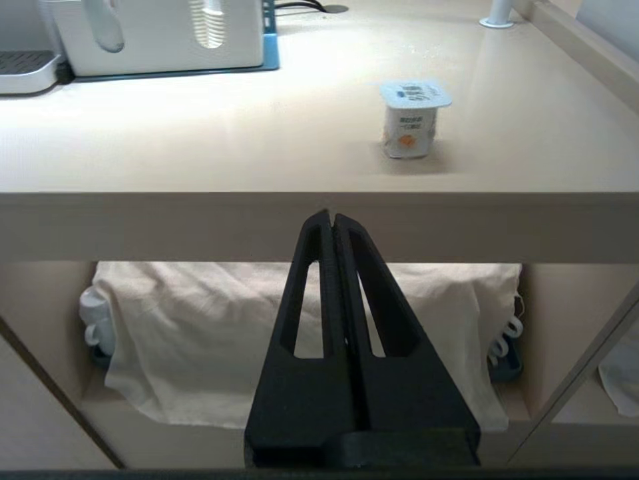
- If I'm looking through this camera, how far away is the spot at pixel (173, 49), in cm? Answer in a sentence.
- Measured from the camera, the spot at pixel (173, 49) is 60.2 cm away.
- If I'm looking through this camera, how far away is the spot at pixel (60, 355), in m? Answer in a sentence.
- The depth of the spot at pixel (60, 355) is 0.699 m.
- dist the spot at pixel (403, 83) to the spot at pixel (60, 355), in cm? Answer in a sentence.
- The Euclidean distance from the spot at pixel (403, 83) to the spot at pixel (60, 355) measures 68.0 cm.
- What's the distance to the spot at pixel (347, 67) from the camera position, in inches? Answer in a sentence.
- The camera is separated from the spot at pixel (347, 67) by 25.2 in.
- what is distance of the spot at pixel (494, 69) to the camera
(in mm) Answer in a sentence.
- The camera is separated from the spot at pixel (494, 69) by 627 mm.
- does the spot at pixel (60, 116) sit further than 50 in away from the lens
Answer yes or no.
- no
